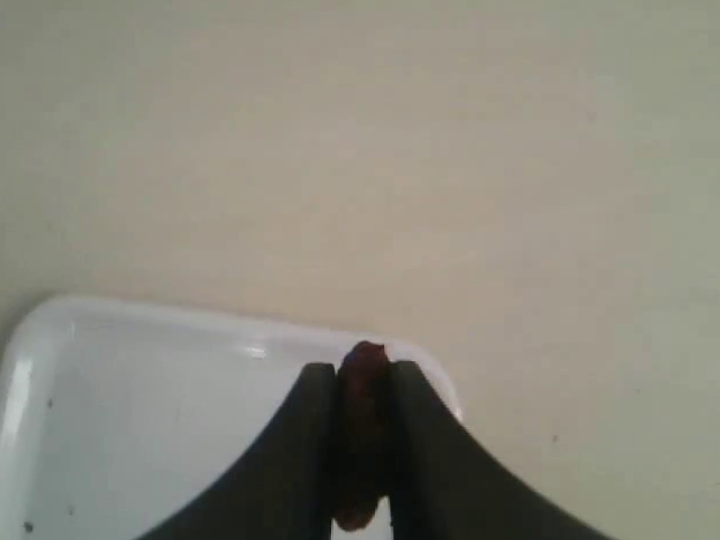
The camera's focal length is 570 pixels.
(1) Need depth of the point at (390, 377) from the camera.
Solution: 10.9 cm
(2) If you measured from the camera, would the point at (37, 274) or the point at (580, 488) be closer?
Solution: the point at (580, 488)
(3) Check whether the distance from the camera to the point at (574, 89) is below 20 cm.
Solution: nope
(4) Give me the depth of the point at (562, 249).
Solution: 23.1 cm
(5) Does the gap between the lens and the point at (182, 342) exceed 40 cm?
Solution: nope
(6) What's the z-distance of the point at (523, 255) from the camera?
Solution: 23.3 cm
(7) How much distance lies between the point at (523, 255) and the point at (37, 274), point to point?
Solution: 21.7 cm
